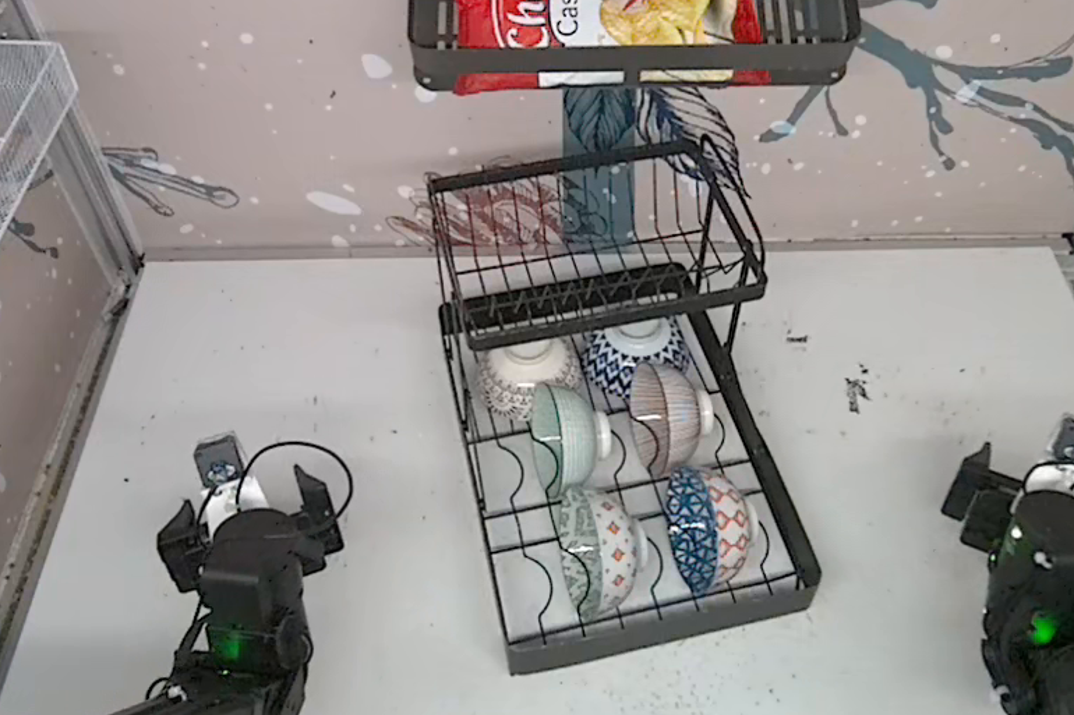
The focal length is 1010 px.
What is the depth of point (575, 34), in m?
0.895
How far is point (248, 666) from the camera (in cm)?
70.7
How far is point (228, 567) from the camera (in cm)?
67.7
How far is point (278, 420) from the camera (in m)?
1.082
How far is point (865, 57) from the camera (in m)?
1.083
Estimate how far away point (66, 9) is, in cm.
102.1
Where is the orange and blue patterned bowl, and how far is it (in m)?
(615, 353), 1.047 m
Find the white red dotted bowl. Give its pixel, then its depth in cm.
(513, 375), 103.5 cm
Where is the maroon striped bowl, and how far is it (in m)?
(670, 418), 0.951 m
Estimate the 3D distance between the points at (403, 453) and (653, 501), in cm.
26.5
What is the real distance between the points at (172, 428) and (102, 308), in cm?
25.3
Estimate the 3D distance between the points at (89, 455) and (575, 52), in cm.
65.6
